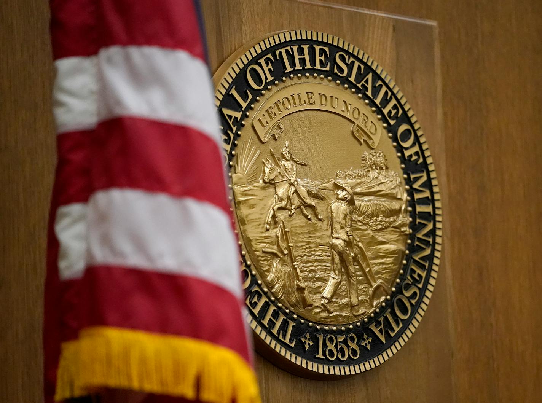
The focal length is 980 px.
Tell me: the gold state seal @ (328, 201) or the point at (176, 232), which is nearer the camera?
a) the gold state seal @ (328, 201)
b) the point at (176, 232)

b

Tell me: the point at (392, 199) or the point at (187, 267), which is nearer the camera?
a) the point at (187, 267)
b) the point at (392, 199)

a

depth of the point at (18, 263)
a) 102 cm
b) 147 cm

b

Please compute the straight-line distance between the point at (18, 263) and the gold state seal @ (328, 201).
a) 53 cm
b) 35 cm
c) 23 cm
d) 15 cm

a

